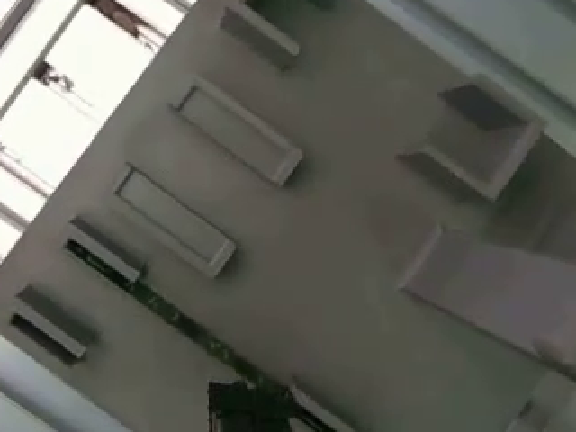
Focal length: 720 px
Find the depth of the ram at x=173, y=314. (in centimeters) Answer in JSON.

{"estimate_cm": 30.2}

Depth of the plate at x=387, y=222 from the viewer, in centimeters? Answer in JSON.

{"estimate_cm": 31.4}

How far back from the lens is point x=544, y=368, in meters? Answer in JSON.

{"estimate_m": 0.331}

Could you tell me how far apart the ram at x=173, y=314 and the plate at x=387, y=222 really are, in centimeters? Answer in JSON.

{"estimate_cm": 9.9}

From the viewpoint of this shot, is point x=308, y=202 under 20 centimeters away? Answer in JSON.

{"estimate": false}

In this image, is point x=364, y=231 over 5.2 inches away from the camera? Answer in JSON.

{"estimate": true}

